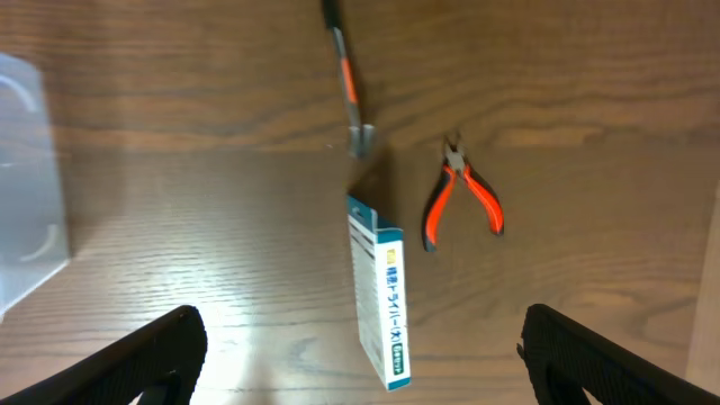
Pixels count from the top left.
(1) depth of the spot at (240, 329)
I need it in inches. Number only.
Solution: 13.3
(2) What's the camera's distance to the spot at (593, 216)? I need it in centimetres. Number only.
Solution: 38.2
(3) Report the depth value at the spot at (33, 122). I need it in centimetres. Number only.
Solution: 27.9
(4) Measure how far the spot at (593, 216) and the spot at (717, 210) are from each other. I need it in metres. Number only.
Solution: 0.160
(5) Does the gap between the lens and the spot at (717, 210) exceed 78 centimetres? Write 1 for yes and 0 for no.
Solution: 0
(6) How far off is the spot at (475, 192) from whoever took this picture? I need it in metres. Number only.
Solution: 0.344
